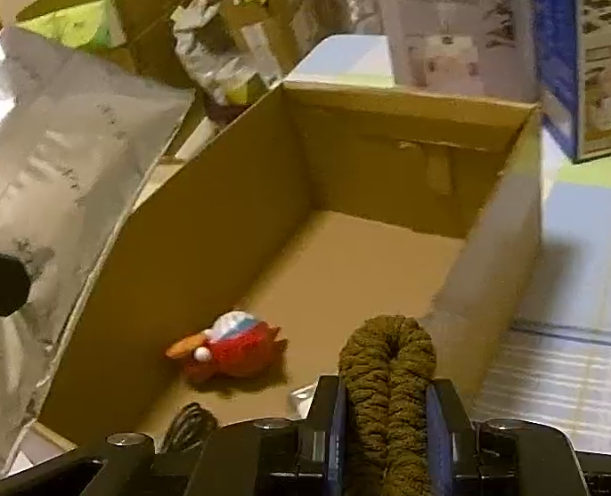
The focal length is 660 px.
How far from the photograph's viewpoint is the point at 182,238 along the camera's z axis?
1.520 ft

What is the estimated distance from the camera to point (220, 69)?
130.4cm

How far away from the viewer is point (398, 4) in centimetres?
59.9

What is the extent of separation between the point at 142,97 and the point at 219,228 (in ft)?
0.843

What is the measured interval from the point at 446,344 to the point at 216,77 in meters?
1.076

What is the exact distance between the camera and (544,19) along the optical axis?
0.535m

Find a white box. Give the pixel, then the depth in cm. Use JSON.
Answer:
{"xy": [453, 12], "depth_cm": 57.4}

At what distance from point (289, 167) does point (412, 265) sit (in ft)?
0.437

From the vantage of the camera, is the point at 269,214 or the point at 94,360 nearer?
the point at 94,360

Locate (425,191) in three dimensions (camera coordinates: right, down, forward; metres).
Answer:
(0.093, -0.044, 0.513)

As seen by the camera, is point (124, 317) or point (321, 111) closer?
point (124, 317)

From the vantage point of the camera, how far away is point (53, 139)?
216 millimetres

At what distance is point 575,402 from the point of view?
0.389 metres

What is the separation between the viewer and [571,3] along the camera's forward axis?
0.473m

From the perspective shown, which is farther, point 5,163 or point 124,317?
point 124,317

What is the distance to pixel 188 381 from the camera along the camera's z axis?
473 mm

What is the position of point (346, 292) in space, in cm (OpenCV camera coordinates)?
(3.2, 3.4, 51.0)

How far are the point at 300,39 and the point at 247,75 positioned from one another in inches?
5.49
